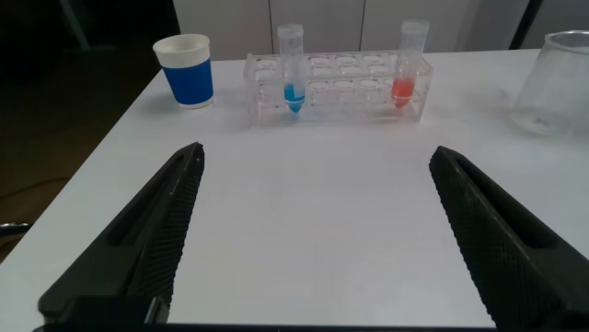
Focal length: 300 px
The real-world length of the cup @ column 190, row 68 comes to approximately 10.8 cm.
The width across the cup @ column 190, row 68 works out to 6.3 cm.
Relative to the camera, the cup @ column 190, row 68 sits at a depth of 41.7 cm.
